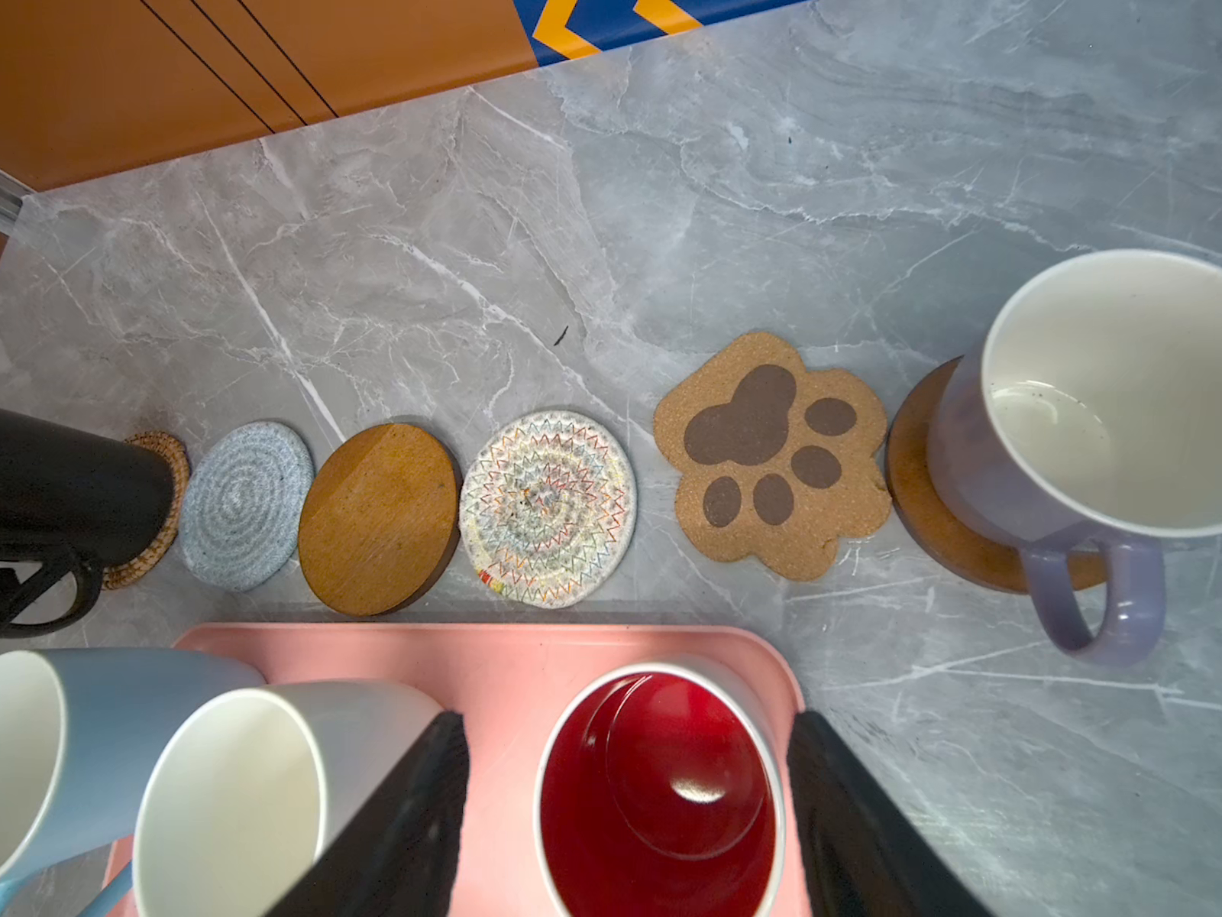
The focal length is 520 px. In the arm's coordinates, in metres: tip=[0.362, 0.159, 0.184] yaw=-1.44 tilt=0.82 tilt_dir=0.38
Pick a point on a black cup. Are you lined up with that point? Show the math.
Black cup: pixel (50, 494)
Going straight down, the gripper lands at: (695, 687)
Error right in the picture ≈ -0.376 m
Error up in the picture ≈ 0.090 m
Picture right, in the arm's axes = (cos(yaw), sin(yaw)) = (cos(-1.44), sin(-1.44)) = (0.130, -0.991)
Picture up, in the arm's axes = (-sin(yaw), cos(yaw)) = (0.991, 0.130)
Move = error right × picture right + error up × picture up = -0.376 × (0.130, -0.991) + 0.090 × (0.991, 0.130) = (0.040, 0.384) m
Target = tip + move = (0.362, 0.159) + (0.040, 0.384) = (0.402, 0.543) m
Distance to move = √(0.040² + 0.384²) = 0.386 m
Lined up (within 0.02 m)? 0.386 ≥ 0.02, so no
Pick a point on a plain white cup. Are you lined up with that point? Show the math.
Plain white cup: pixel (279, 759)
Going straight down, the gripper lands at: (695, 687)
Error right in the picture ≈ -0.192 m
Error up in the picture ≈ -0.032 m
Picture right, in the arm's axes = (cos(yaw), sin(yaw)) = (cos(-1.44), sin(-1.44)) = (0.130, -0.991)
Picture up, in the arm's axes = (-sin(yaw), cos(yaw)) = (0.991, 0.130)
Move = error right × picture right + error up × picture up = -0.192 × (0.130, -0.991) + (-0.032) × (0.991, 0.130) = (-0.057, 0.186) m
Target = tip + move = (0.362, 0.159) + (-0.057, 0.186) = (0.305, 0.345) m
Distance to move = √((-0.057)² + 0.186²) = 0.195 m
Lined up (within 0.02 m)? 0.195 ≥ 0.02, so no
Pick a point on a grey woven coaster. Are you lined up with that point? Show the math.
Grey woven coaster: pixel (253, 475)
Going straight down, the gripper lands at: (695, 687)
Error right in the picture ≈ -0.306 m
Error up in the picture ≈ 0.112 m
Picture right, in the arm's axes = (cos(yaw), sin(yaw)) = (cos(-1.44), sin(-1.44)) = (0.130, -0.991)
Picture up, in the arm's axes = (-sin(yaw), cos(yaw)) = (0.991, 0.130)
Move = error right × picture right + error up × picture up = -0.306 × (0.130, -0.991) + 0.112 × (0.991, 0.130) = (0.071, 0.318) m
Target = tip + move = (0.362, 0.159) + (0.071, 0.318) = (0.433, 0.477) m
Distance to move = √(0.071² + 0.318²) = 0.326 m
Lined up (within 0.02 m)? 0.326 ≥ 0.02, so no
